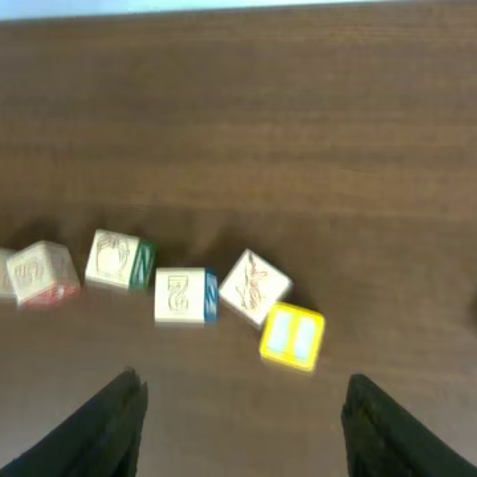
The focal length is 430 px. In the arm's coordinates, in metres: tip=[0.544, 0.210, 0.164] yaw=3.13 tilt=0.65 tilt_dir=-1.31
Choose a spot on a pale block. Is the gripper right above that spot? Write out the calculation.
Pale block: at (255, 286)
Where the gripper would land: (295, 352)
Offset right in the picture ≈ -0.021 m
Offset up in the picture ≈ 0.036 m
Picture right, in the arm's axes = (cos(yaw), sin(yaw)) = (cos(3.13), sin(3.13)) = (-1.000, 0.012)
Picture up, in the arm's axes = (-sin(yaw), cos(yaw)) = (-0.012, -1.000)
Move = offset right × picture right + offset up × picture up = -0.021 × (-1.000, 0.012) + 0.036 × (-0.012, -1.000) = (0.021, -0.036) m
Target = tip + move = (0.544, 0.210) + (0.021, -0.036) = (0.565, 0.174) m
Length of the move = √(0.021² + (-0.036)²) = 0.042 m
Lined up (within 0.02 m)? 0.042 ≥ 0.02, so no
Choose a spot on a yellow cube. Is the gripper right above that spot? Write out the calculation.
Yellow cube: at (293, 331)
Where the gripper would land: (295, 352)
Offset right in the picture ≈ 0.000 m
Offset up in the picture ≈ 0.011 m
Picture right, in the arm's axes = (cos(yaw), sin(yaw)) = (cos(3.13), sin(3.13)) = (-1.000, 0.012)
Picture up, in the arm's axes = (-sin(yaw), cos(yaw)) = (-0.012, -1.000)
Move = offset right × picture right + offset up × picture up = 0.000 × (-1.000, 0.012) + 0.011 × (-0.012, -1.000) = (0.000, -0.011) m
Target = tip + move = (0.544, 0.210) + (0.000, -0.011) = (0.544, 0.199) m
Length of the move = √(0.000² + (-0.011)²) = 0.011 m
Lined up (within 0.02 m)? 0.011 < 0.02, so yes
